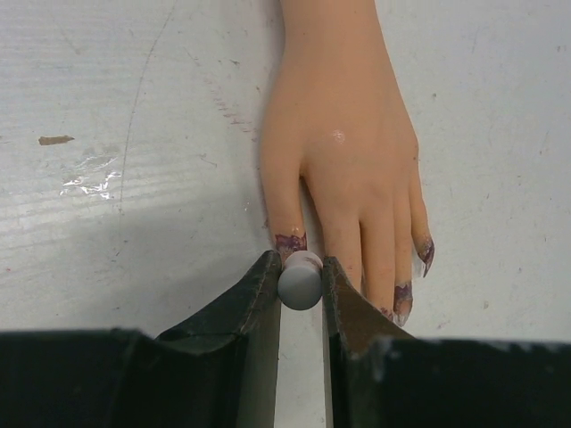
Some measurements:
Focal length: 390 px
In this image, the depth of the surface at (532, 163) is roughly 28.4 cm.
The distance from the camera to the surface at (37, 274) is 16.8 cm.
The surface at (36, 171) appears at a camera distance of 16.9 cm.
